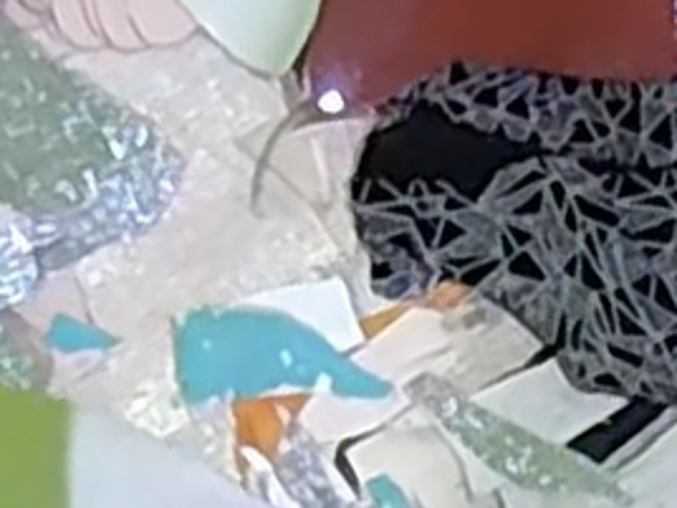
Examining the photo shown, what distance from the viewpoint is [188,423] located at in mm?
661

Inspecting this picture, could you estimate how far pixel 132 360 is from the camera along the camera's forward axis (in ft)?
2.236

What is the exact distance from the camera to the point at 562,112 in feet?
2.177

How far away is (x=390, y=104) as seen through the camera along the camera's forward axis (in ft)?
2.209

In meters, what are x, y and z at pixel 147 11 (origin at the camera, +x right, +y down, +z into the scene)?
(-0.077, -0.098, 0.708)

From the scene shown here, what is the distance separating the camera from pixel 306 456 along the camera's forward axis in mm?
656

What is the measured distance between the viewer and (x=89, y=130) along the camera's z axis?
2.296 feet

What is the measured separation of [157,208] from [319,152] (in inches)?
2.64

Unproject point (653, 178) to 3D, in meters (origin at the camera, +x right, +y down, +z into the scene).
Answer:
(0.120, -0.029, 0.652)

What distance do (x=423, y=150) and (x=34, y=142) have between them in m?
0.155

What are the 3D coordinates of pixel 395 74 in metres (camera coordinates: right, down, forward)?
(0.022, -0.070, 0.677)

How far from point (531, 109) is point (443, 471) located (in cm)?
14.2

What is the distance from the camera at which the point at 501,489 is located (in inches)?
24.86

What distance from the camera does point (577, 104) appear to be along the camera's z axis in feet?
2.177

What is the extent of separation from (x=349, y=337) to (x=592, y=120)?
0.125 m

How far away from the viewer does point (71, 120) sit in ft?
2.303
